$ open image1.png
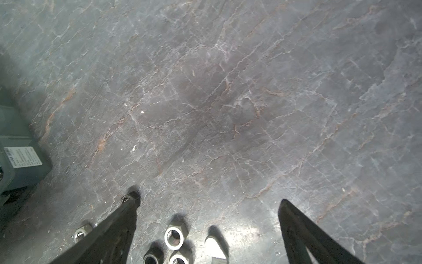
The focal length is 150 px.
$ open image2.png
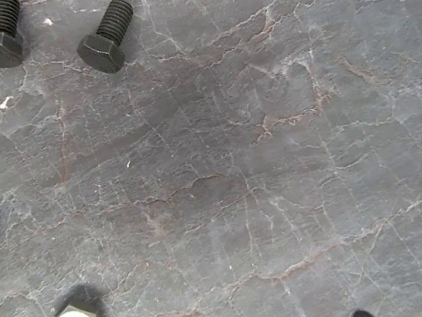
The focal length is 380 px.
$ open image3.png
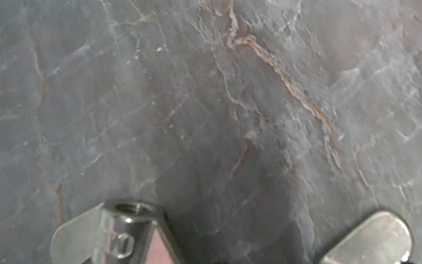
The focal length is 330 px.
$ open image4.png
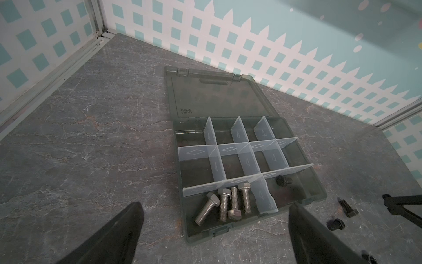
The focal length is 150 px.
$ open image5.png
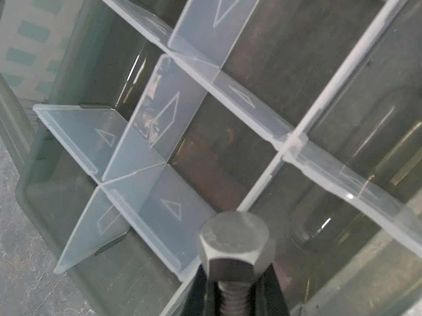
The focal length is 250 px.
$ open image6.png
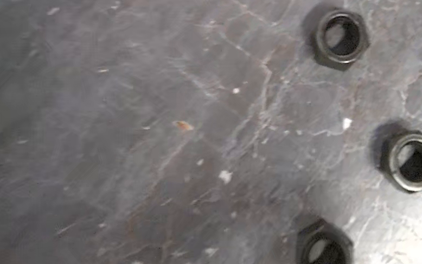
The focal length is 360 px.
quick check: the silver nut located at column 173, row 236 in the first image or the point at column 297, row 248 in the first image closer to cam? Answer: the point at column 297, row 248 in the first image
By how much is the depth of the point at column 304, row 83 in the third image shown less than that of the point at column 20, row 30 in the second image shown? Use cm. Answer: 8 centimetres
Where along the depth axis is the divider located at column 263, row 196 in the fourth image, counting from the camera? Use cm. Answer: about 27 centimetres
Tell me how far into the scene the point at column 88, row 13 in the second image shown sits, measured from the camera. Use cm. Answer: about 19 centimetres
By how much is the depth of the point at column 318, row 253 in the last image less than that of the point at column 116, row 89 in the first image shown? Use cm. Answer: 8 centimetres
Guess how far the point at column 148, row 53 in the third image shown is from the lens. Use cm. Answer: about 14 centimetres
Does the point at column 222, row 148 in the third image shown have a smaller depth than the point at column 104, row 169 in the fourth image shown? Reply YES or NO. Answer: YES
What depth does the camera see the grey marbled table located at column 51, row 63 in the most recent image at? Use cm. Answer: about 16 centimetres
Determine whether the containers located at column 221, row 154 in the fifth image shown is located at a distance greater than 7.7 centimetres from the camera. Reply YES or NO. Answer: YES
